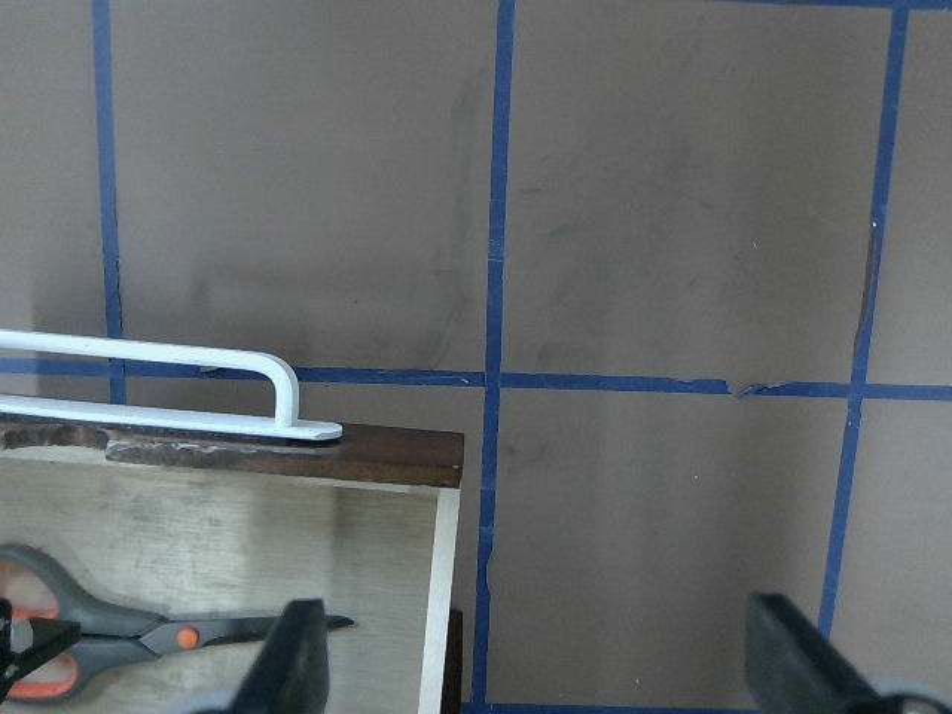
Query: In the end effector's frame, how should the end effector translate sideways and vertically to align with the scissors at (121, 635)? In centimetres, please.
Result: left: 18.7 centimetres, then down: 9.4 centimetres
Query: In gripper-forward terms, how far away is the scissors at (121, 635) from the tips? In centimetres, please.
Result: ~16.8 centimetres
